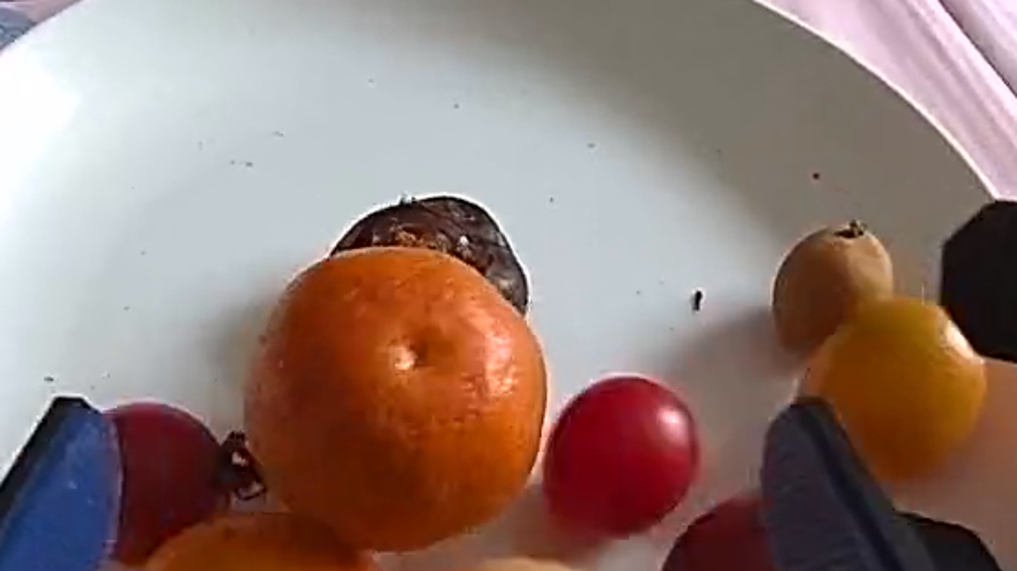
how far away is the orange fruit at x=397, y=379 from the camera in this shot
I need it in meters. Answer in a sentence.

The orange fruit at x=397, y=379 sits 0.165 m from the camera.

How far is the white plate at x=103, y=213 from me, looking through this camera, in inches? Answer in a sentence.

The z-distance from the camera to the white plate at x=103, y=213 is 10.2 in.

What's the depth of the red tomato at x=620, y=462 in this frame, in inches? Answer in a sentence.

The red tomato at x=620, y=462 is at a depth of 7.6 in.

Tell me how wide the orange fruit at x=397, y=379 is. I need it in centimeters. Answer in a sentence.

The orange fruit at x=397, y=379 is roughly 4.6 cm across.

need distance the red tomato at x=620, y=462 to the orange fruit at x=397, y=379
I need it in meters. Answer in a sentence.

The orange fruit at x=397, y=379 lies at a distance from the red tomato at x=620, y=462 of about 0.053 m.

